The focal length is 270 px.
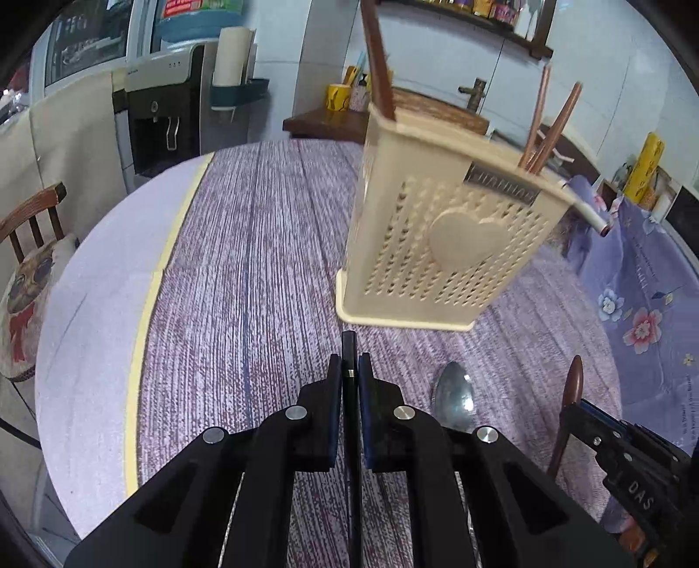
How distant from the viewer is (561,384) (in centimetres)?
21.3

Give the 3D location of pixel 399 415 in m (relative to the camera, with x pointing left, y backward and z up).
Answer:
(-0.014, -0.071, -0.035)

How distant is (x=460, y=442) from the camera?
64 mm

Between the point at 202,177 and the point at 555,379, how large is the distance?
1.758 feet

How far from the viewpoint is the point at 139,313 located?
0.178 metres

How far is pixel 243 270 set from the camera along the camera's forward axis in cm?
23.3

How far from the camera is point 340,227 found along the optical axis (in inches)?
12.02

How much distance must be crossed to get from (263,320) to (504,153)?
0.237m

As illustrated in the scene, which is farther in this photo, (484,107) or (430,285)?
(484,107)

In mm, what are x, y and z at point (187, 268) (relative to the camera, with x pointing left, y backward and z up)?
(155, -221, 24)

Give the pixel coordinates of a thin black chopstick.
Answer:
[348,349]

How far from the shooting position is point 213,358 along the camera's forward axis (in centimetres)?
17.4

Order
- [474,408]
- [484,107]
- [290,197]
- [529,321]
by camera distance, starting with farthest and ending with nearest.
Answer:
[484,107], [290,197], [529,321], [474,408]

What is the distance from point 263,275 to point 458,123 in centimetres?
66.3

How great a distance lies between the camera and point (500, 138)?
58.1 centimetres

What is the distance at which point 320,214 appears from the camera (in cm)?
31.6

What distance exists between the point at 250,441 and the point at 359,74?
115.5 centimetres

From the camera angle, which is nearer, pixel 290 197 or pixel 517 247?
pixel 517 247
